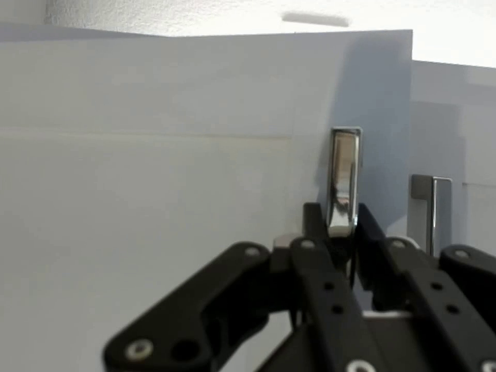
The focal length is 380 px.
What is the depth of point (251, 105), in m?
0.25
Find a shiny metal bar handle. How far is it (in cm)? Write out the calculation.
Pixel: (343, 178)
Edge pixels: (342, 236), (346, 127)
Size in the image = sqrt((346 - 342)^2 + (236 - 127)^2) = 109 px
Actual size: about 4.3 cm
Distance from the camera = focal length * actual size / size in the image = 380 * 4.3 / 109 = 15.0 cm
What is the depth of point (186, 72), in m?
0.26
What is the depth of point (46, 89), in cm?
27.0
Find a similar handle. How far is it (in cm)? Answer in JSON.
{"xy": [439, 212], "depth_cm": 25.4}
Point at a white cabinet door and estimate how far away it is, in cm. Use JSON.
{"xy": [162, 206], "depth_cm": 25.6}
